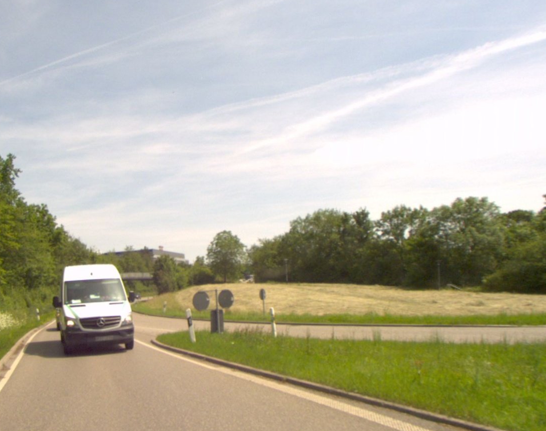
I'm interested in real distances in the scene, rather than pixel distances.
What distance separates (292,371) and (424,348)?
5216 millimetres

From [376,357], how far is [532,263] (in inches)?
1513

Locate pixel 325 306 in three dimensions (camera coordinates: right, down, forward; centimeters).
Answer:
(299, 582, 2984)

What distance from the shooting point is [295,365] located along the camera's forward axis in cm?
871

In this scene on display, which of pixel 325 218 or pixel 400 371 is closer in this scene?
pixel 400 371

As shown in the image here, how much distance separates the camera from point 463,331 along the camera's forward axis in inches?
719

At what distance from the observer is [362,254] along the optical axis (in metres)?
69.3

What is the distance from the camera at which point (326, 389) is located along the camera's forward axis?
21.4ft

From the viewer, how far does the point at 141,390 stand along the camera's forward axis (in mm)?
7192

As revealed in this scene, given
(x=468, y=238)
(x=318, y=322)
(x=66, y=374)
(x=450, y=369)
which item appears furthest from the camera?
(x=468, y=238)

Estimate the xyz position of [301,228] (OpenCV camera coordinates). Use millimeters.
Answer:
(3707, 2533, 79468)

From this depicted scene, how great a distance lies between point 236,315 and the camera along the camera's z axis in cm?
2624

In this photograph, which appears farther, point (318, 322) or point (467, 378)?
point (318, 322)

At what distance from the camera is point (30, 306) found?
145ft

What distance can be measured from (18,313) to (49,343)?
23574 millimetres

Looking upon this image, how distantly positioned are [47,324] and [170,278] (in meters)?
46.9

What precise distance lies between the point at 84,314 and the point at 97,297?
215 cm

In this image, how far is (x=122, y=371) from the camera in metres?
8.96

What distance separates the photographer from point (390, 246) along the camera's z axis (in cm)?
6384

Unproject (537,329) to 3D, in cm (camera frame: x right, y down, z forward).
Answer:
(887, 422, 1841)

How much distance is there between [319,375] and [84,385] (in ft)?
13.8

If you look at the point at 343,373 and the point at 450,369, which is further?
the point at 450,369

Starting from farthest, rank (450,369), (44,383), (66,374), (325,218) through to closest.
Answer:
1. (325,218)
2. (450,369)
3. (66,374)
4. (44,383)
